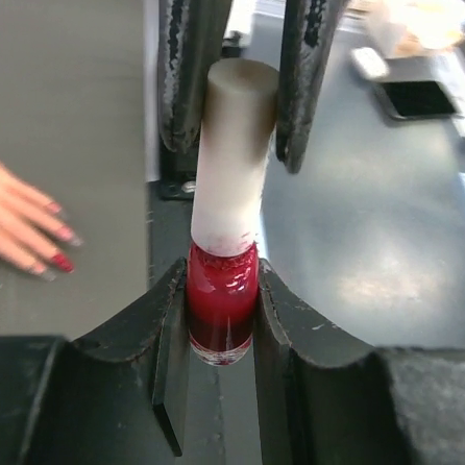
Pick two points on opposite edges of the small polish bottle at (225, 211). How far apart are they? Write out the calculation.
Real size ≈ 1.5 cm
Opposite edges: (192, 208), (259, 214)
Size in the image = √((259 − 192)² + (214 − 208)²) = 67 px
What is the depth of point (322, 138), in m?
0.562
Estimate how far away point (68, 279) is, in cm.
37.9
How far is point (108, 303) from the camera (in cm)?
37.9
